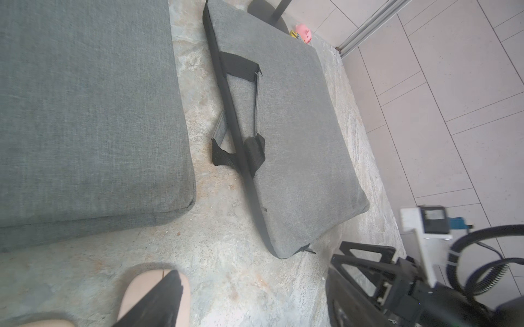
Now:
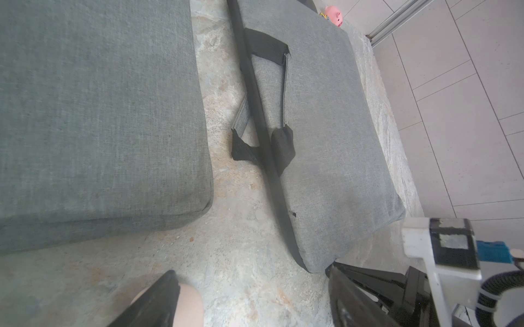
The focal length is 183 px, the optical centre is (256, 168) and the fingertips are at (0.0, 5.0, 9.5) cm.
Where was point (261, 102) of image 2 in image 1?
[236, 115]
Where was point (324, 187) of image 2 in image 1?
[292, 185]
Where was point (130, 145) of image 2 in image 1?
[124, 156]
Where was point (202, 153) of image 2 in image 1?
[186, 160]
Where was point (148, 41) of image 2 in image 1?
[136, 68]
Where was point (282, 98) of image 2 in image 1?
[254, 110]
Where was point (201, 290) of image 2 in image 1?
[188, 276]
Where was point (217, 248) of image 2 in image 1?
[201, 241]
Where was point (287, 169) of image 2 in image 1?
[259, 171]
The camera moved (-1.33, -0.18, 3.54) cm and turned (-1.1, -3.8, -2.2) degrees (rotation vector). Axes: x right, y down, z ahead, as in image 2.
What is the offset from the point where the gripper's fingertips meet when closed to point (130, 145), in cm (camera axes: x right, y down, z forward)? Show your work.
Match in image 1: (124, 156)
Lens distortion: small
With the camera's turn undone = (124, 156) rotated by (1.1, 3.8, 2.2) degrees = (142, 148)
Parallax in x = 142 - 130 = 12 px
Pixels from centre = 142 - 256 = -114 px
Depth = (focal length * move right - pixels from centre * move ahead) / parallax = (183 * (-1.33) - (-114) * 3.54) / 12 = (-243.39 - (-403.56)) / 12 = 160.17 / 12 = 13.3 cm
Right of the camera = (x - centre x) * depth / focal length = (130 - 256) * 13.3 / 183 = -9.2 cm
Down from the camera = (y - centre y) * depth / focal length = (145 - 168) * 13.3 / 183 = -1.7 cm
From the fingertips = (right, down, depth) - fingertips = (-9.2, -1.7, 13.3) - (0.0, 5.0, 9.5) = (-9.2, -6.7, 3.8) cm
Between the fingers? no
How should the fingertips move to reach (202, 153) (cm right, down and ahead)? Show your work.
Match in image 1: (186, 160)
Lens distortion: small
With the camera's turn undone = (186, 160) rotated by (1.1, 3.8, 2.2) degrees = (200, 154)
Parallax in x = 200 - 202 = -2 px, too small to triangulate
Estimated depth: about 15.6 cm
Right of the camera = (x - centre x) * depth / focal length = (202 - 256) * 15.6 / 183 = -4.6 cm
Down from the camera = (y - centre y) * depth / focal length = (153 - 168) * 15.6 / 183 = -1.3 cm
From the fingertips = (right, down, depth) - fingertips = (-4.6, -1.3, 15.6) - (0.0, 5.0, 9.5) = (-4.6, -6.3, 6.1) cm
Between the fingers? no
